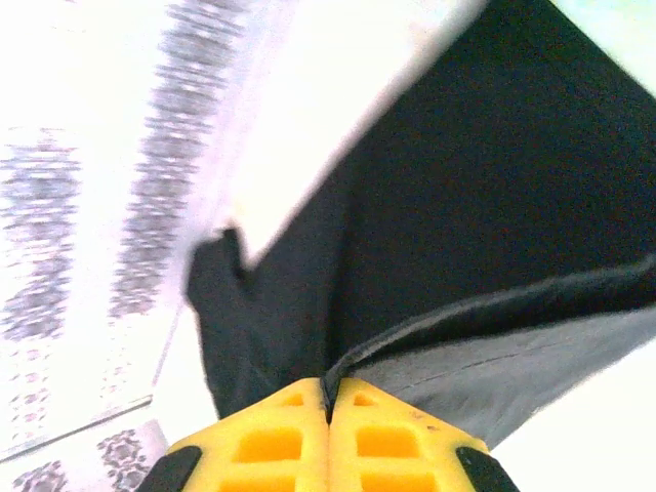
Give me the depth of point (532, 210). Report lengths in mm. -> approx. 276 millimeters
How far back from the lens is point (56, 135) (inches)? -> approx. 15.6 inches
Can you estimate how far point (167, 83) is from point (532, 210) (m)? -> approx. 0.375 meters
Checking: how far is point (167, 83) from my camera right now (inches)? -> approx. 16.7 inches
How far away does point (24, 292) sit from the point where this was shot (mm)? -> approx. 500 millimeters
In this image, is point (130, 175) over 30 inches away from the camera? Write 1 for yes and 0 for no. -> 0
